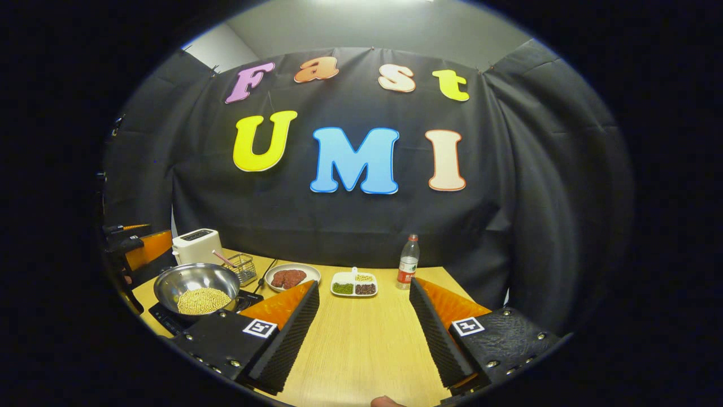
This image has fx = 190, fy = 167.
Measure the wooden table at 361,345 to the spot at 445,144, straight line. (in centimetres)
84.1 cm
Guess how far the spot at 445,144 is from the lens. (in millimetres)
672 mm
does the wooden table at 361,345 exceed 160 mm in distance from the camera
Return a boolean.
true
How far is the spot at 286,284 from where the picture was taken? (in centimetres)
51.8 cm
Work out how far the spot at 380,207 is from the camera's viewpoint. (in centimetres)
71.6 cm
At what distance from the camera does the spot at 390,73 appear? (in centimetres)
64.7 cm
